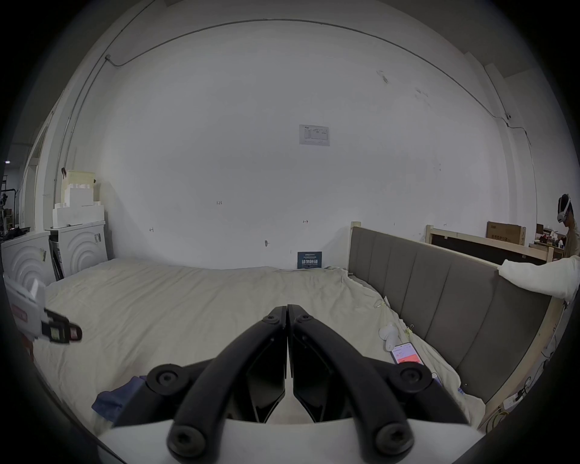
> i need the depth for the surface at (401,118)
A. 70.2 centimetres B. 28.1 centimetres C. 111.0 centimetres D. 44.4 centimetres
C
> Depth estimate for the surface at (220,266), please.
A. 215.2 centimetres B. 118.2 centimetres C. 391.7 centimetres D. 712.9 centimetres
B
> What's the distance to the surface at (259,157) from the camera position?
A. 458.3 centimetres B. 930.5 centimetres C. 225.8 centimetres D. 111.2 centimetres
D
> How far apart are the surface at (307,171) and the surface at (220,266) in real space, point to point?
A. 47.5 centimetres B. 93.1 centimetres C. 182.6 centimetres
B
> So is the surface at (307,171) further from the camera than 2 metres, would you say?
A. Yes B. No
B
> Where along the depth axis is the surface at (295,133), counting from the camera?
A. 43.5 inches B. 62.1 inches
A
